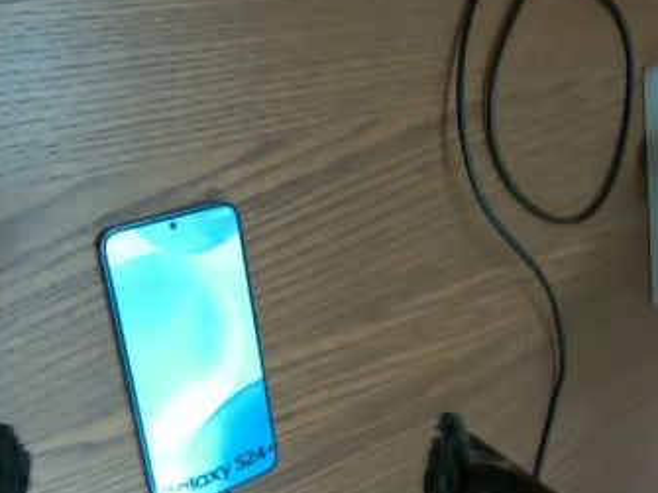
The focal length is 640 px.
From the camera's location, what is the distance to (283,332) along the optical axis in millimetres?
369

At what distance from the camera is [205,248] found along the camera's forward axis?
320 mm

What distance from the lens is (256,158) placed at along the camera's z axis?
1.126ft

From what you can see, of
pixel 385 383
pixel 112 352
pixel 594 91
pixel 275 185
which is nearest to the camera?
pixel 112 352

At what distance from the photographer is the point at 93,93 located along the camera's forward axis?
0.935 ft

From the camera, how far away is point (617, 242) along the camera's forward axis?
1.840ft

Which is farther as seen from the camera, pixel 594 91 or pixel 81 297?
pixel 594 91

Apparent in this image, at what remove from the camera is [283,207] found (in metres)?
0.358

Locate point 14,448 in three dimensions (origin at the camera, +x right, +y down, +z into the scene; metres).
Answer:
(-0.046, 0.030, 0.087)

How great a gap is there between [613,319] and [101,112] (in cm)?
46.2

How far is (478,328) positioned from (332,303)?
133 mm

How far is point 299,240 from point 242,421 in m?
0.105

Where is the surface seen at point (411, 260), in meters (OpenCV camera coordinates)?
(0.051, 0.009, 0.423)

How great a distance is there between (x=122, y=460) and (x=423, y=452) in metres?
0.219

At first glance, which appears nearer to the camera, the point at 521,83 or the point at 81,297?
the point at 81,297

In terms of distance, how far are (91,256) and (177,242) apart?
43 millimetres

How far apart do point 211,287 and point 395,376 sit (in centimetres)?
15.8

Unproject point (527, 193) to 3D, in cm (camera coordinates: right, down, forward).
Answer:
(14.0, -3.8, 48.4)

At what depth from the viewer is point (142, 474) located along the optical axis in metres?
0.326

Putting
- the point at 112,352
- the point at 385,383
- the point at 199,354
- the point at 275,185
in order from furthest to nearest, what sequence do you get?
the point at 385,383
the point at 275,185
the point at 199,354
the point at 112,352

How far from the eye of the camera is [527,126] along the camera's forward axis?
18.67 inches

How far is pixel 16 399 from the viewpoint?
28.1 centimetres

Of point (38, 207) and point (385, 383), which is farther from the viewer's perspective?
point (385, 383)
